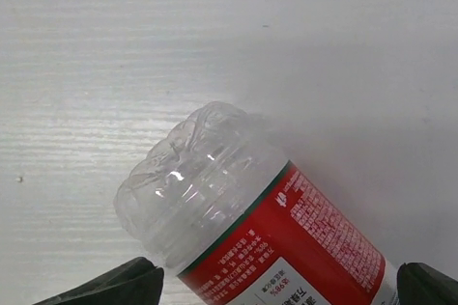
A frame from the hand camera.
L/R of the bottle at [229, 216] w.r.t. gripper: left
